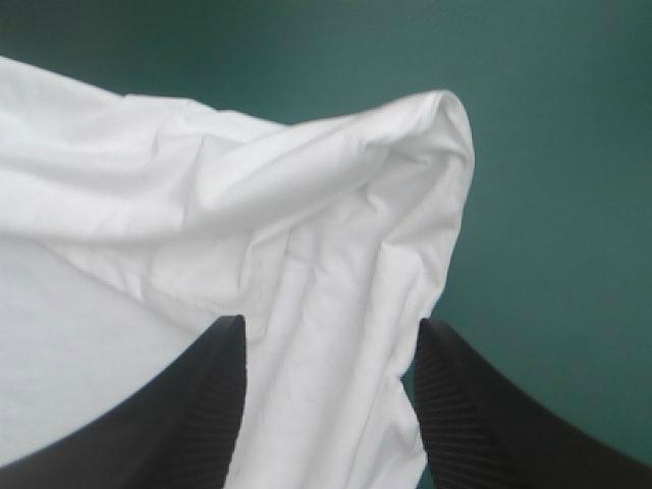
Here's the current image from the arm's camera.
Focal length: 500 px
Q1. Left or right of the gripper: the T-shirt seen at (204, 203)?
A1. left

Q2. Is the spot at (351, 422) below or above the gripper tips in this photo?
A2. below

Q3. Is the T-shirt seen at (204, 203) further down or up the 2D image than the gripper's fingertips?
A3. up

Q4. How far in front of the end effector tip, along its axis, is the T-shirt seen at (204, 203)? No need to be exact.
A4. 14cm

